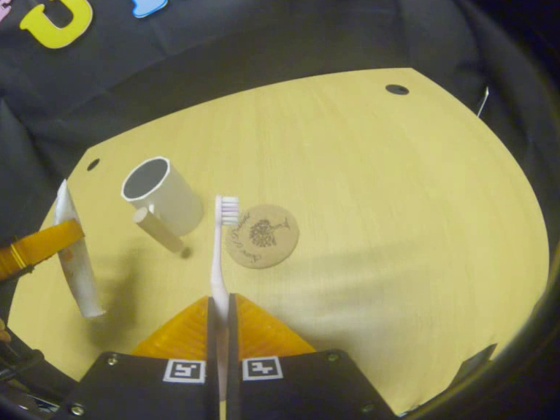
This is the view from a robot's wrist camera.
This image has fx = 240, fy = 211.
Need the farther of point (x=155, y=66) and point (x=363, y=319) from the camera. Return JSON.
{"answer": "point (x=155, y=66)"}

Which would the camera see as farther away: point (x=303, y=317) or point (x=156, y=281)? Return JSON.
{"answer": "point (x=156, y=281)"}

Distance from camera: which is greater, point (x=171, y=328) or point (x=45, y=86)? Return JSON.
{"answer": "point (x=45, y=86)"}

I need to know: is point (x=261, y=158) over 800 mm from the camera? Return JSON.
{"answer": false}

